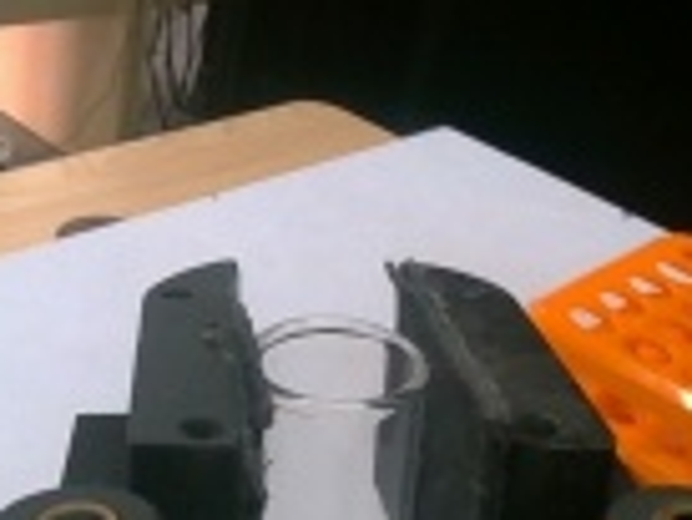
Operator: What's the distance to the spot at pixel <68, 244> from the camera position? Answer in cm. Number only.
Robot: 48
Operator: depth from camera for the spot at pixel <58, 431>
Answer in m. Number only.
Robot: 0.36
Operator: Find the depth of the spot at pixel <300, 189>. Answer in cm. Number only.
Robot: 57
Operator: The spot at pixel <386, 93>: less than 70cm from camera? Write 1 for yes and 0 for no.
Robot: 0
